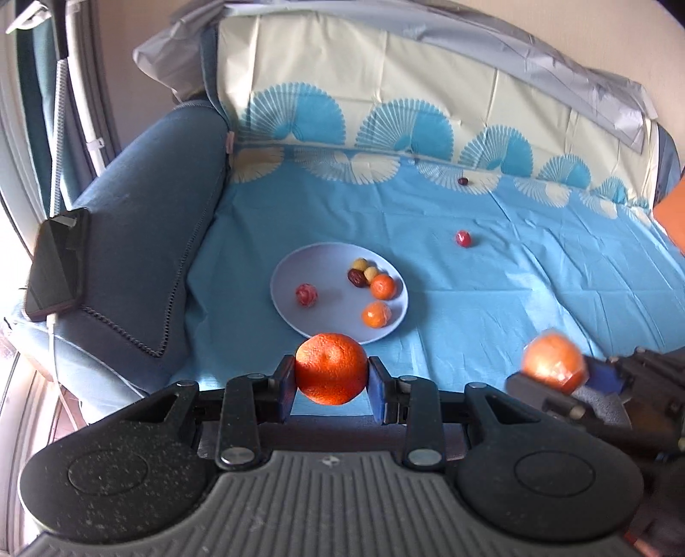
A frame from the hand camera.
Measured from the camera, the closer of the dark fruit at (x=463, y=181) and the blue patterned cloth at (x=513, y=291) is the blue patterned cloth.
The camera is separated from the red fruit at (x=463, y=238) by 57.0 cm.
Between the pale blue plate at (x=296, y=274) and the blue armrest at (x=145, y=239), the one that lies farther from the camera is the pale blue plate.
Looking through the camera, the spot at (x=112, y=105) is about 74.2 cm away.
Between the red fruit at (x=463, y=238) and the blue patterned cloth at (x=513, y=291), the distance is 14.2 cm.
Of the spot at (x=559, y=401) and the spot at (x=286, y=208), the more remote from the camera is the spot at (x=286, y=208).
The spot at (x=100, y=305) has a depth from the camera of 25.5 cm.
